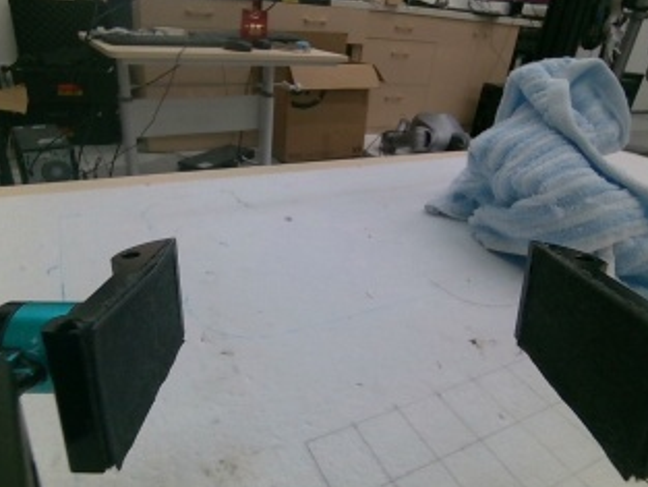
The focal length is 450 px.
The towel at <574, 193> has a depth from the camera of 10.0 inches.
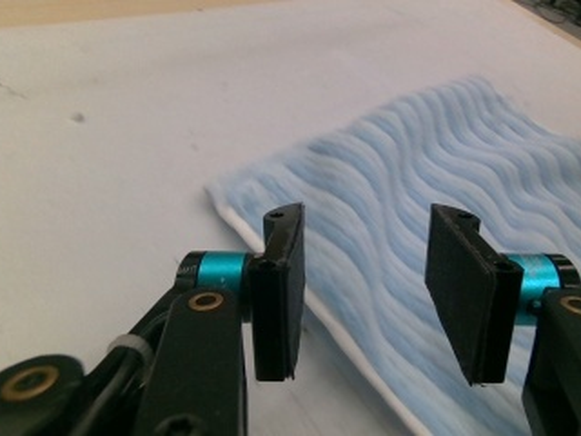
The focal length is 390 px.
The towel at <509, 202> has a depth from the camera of 8.5 inches.
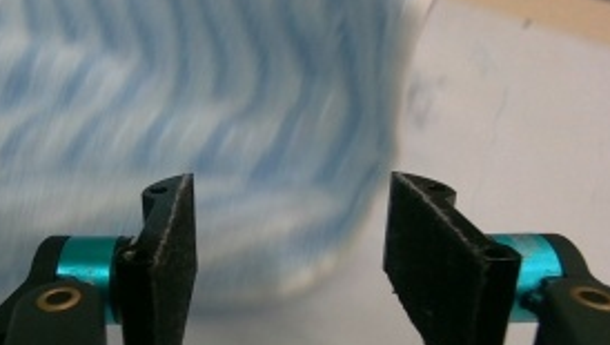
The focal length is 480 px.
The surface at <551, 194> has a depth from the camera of 7.0 inches.
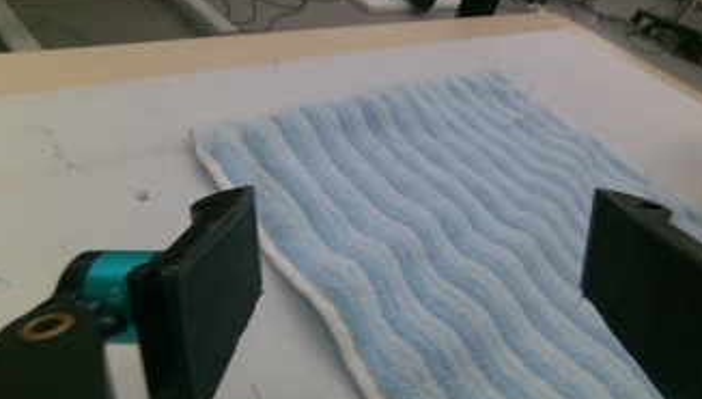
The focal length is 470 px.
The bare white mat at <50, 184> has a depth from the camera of 7.9 inches.
